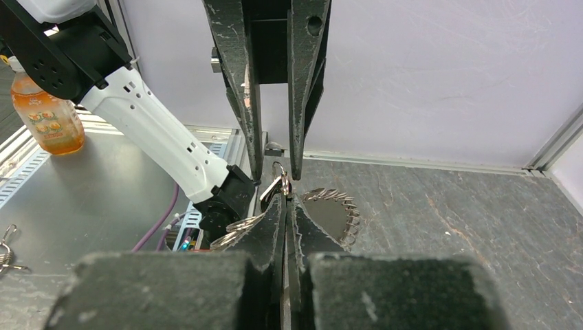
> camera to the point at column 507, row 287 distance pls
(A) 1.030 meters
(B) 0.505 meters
B
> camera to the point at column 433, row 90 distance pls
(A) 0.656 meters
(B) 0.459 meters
A
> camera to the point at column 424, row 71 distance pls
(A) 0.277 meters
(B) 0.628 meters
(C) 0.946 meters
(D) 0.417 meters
B
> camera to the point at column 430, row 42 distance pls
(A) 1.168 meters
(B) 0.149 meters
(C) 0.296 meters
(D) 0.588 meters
D
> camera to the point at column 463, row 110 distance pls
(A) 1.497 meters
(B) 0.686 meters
B
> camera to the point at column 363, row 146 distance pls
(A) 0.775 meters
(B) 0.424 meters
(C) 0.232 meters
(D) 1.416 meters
A
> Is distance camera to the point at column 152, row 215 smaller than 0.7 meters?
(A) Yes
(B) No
A
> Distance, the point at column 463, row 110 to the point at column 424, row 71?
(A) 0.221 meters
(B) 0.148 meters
B
